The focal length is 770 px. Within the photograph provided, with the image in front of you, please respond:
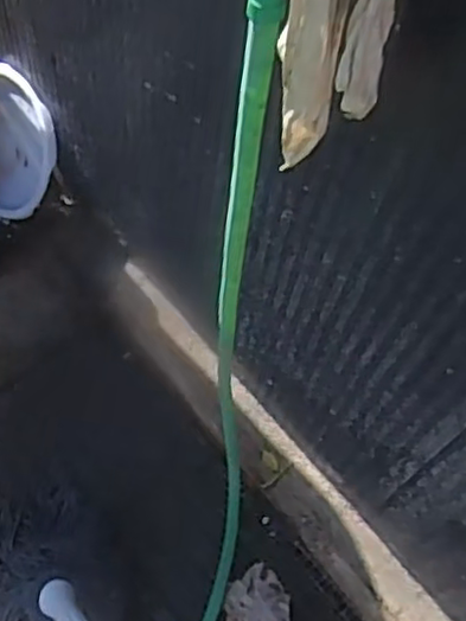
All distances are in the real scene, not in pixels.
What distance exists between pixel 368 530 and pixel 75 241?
0.822 m

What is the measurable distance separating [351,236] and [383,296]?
84mm

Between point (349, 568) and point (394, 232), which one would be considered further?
point (349, 568)

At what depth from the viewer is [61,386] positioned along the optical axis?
1515 mm

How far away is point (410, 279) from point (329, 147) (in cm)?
17.0

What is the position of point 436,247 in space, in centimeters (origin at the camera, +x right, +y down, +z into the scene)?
(19.9, -6.4, 79.5)

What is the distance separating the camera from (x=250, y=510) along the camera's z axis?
4.744 ft

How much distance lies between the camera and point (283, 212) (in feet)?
3.208

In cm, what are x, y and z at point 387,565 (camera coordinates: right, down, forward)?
(26.4, 44.8, 140.6)

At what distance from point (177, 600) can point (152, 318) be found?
1.765ft

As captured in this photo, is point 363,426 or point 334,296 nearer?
point 334,296

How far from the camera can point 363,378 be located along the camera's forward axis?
108.0 centimetres

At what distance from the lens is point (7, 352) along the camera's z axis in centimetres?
155.7

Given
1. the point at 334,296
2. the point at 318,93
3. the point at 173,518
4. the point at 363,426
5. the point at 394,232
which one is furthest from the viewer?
the point at 173,518

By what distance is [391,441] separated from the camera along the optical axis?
1147mm

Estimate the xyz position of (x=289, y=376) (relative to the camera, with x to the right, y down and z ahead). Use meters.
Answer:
(0.089, 0.107, 1.288)

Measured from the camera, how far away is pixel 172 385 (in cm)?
152.9

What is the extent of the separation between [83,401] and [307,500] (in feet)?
1.510

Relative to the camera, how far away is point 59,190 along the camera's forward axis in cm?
168.2

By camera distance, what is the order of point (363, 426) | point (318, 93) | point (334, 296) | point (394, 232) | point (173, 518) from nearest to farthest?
1. point (318, 93)
2. point (394, 232)
3. point (334, 296)
4. point (363, 426)
5. point (173, 518)

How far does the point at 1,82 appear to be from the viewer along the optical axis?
1556 millimetres

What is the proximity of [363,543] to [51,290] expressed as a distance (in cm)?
79.1

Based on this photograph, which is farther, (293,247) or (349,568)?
(349,568)
